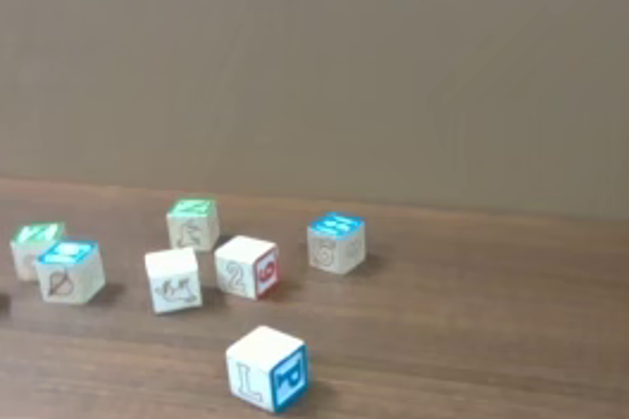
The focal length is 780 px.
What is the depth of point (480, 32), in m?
0.58
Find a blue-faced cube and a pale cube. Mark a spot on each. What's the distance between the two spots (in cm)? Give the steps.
Blue-faced cube: at (265, 355), depth ≈ 39.9 cm
Pale cube: at (251, 255), depth ≈ 50.3 cm
Gap across the image ≈ 5.6 cm
Depth gap = 50.3 − 39.9 = 10.4 cm
Straight-line distance = √(gap across the image² + depth gap²) = √(5.6² + 10.4²) = 11.8 cm
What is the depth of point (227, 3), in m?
0.61
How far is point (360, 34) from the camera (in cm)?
59.9
